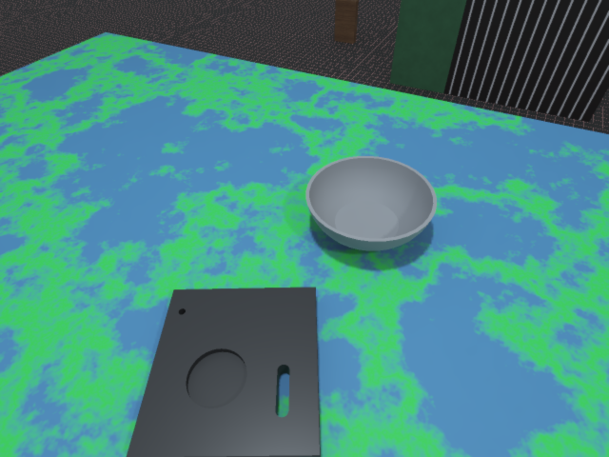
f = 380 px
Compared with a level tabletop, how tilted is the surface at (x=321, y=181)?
Roughly 71 degrees.
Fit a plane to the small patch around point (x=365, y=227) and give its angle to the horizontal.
Roughly 0 degrees.
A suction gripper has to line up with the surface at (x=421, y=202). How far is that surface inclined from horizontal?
Roughly 62 degrees.
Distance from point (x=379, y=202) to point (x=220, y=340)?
Roughly 19 cm.
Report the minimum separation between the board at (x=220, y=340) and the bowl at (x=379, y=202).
Roughly 4 cm.
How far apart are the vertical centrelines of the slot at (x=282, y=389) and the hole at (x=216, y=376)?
Roughly 4 cm.
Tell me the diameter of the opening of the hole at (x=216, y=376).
Roughly 4 cm.
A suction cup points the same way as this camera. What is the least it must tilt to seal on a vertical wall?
Roughly 46 degrees.
